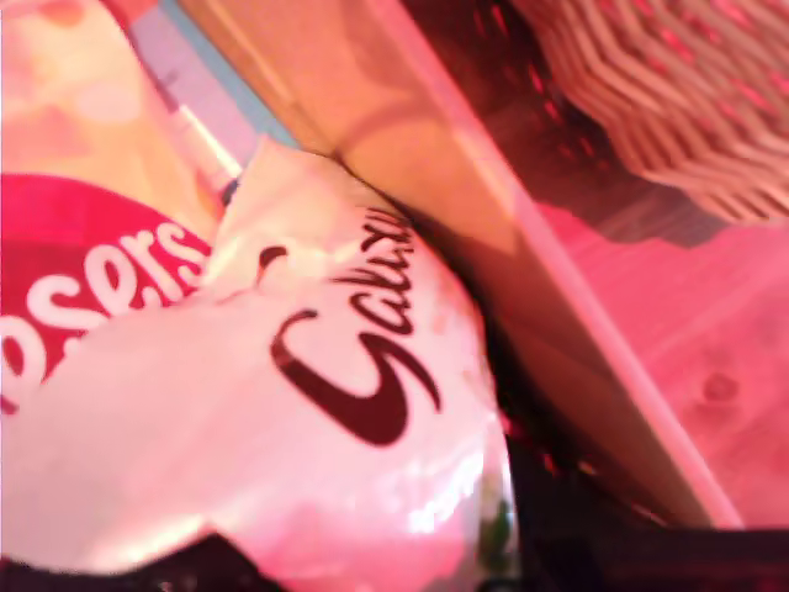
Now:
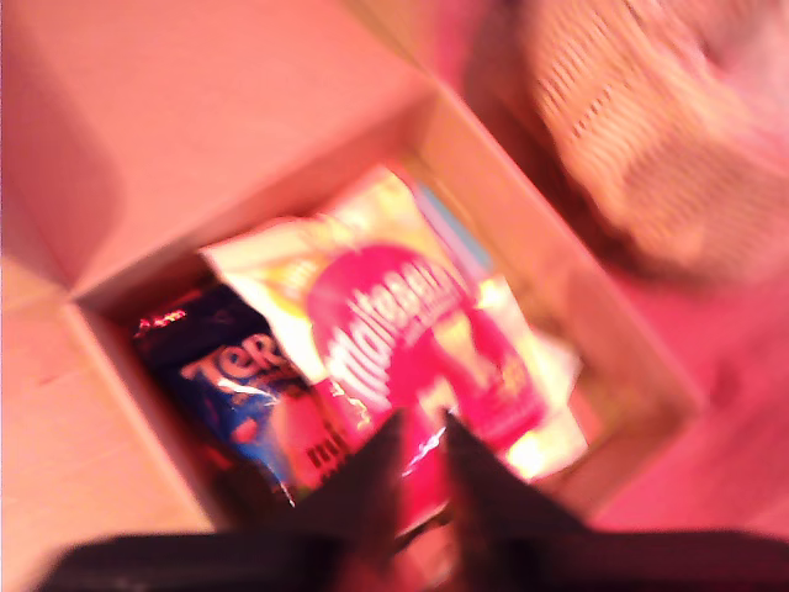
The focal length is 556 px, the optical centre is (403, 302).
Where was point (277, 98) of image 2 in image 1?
out of view
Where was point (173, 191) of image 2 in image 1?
out of view
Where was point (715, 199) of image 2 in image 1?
out of view
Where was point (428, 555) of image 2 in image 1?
out of view
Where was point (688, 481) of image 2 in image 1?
hidden
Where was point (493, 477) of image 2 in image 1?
on the gripper
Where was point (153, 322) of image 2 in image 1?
out of view
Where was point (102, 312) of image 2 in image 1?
out of view
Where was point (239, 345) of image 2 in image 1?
out of view
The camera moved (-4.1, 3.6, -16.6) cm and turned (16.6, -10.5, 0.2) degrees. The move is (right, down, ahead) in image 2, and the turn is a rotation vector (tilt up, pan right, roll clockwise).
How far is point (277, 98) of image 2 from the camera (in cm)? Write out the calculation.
Match in image 1: out of view, so can't triangulate
Estimated depth ~ 26.3 cm
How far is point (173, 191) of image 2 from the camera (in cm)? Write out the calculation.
Match in image 1: out of view, so can't triangulate
Estimated depth ~ 24.3 cm
